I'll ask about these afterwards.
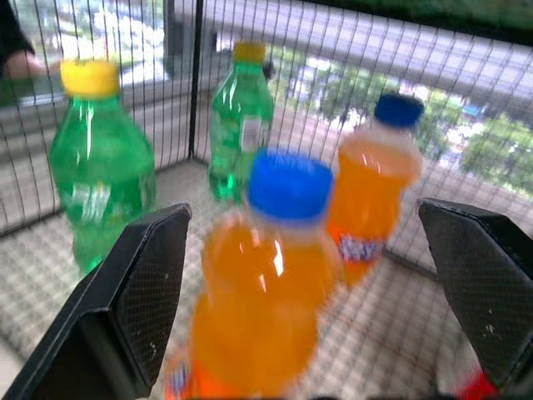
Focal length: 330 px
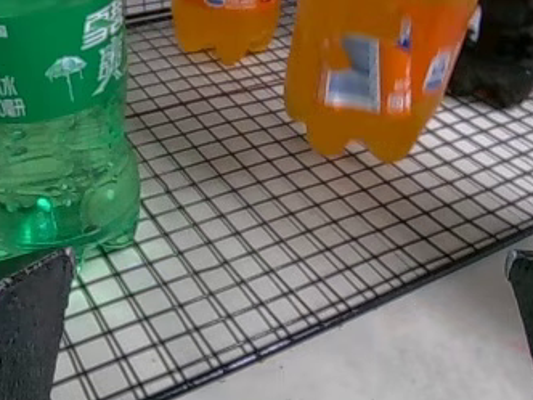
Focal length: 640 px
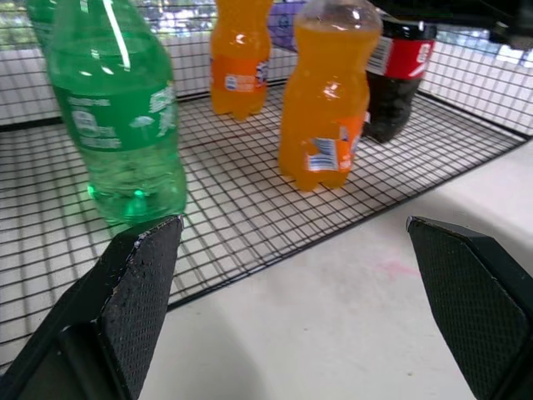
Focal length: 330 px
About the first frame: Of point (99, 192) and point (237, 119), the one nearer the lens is point (99, 192).
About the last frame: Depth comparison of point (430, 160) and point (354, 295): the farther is point (430, 160).
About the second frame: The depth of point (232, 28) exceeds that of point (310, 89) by 10 cm.
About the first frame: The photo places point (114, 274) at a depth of 6 cm.
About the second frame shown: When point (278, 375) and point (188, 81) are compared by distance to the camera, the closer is point (278, 375).
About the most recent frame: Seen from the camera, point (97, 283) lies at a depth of 6 cm.
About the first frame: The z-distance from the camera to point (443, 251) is 9 cm.
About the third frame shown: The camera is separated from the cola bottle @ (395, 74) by 29 cm.
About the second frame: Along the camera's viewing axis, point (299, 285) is 23 cm out.
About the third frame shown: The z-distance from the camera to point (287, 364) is 16 cm.
